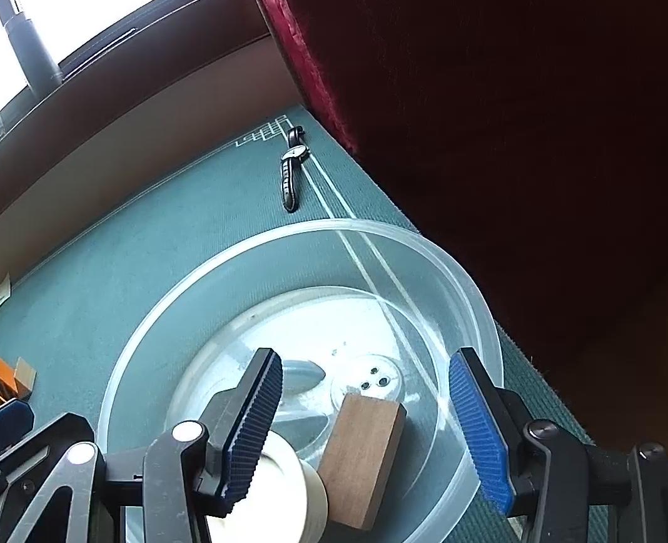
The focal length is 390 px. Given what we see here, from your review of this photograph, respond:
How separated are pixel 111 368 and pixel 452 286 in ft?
0.908

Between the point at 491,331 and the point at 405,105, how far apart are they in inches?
12.56

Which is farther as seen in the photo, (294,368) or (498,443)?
(294,368)

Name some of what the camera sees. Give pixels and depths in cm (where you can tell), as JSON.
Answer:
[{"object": "clear plastic bowl", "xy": [304, 234]}, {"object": "brown wooden block", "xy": [366, 454], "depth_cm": 15.0}, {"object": "white spool", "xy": [282, 510], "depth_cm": 12.8}, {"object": "black wristwatch", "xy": [291, 176], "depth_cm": 36.5}]

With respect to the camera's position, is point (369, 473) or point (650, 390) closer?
point (369, 473)

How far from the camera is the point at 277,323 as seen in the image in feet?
0.813

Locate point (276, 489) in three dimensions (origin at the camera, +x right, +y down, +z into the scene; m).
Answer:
(-0.025, 0.087, 0.136)

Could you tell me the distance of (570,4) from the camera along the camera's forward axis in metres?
0.344

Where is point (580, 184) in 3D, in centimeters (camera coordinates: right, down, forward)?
(38.7, -13.6, 50.7)

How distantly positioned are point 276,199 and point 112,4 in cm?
61.6

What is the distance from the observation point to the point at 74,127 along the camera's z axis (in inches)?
20.75

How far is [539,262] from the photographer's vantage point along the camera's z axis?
57.1cm

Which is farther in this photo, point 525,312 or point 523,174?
point 525,312

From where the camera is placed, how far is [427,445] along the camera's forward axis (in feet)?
0.513

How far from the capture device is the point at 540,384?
155 mm

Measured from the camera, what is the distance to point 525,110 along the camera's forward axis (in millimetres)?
420

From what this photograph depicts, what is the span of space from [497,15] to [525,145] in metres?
0.180

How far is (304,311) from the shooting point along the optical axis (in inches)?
9.66
